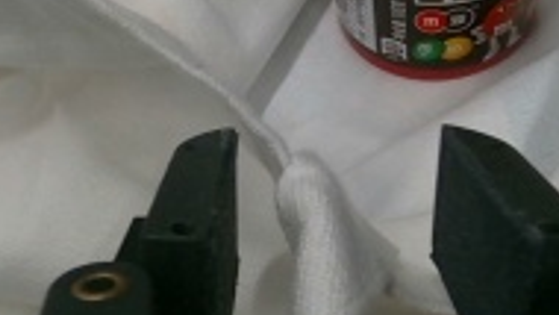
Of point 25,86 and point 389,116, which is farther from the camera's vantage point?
point 389,116

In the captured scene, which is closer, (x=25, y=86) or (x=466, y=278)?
(x=466, y=278)

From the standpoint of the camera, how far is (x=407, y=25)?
0.593 ft

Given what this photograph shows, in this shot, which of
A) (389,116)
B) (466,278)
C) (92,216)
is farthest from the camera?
(389,116)

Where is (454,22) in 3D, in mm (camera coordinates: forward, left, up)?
(177, -49, 38)

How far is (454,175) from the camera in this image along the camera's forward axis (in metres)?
0.094

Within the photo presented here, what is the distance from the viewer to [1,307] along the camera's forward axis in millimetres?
144

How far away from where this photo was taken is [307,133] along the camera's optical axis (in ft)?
0.640

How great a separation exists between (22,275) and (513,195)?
0.101 meters

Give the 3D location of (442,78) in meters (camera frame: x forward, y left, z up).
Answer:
(0.199, -0.051, 0.025)

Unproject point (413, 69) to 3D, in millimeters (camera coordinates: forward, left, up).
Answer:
(197, -41, 27)

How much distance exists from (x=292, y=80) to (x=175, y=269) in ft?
0.462

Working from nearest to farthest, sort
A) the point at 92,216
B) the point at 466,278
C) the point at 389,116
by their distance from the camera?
the point at 466,278
the point at 92,216
the point at 389,116

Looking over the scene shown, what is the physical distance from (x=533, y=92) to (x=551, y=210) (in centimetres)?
10.0

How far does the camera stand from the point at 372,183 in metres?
0.170

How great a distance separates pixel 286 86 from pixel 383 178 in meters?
0.052

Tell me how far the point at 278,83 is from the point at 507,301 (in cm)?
13.8

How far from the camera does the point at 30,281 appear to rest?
0.438ft

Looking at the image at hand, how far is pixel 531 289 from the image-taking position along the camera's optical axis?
0.072 meters

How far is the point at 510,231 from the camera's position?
7.6cm

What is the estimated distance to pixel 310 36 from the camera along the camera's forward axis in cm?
21.5

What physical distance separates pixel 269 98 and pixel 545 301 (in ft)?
0.460
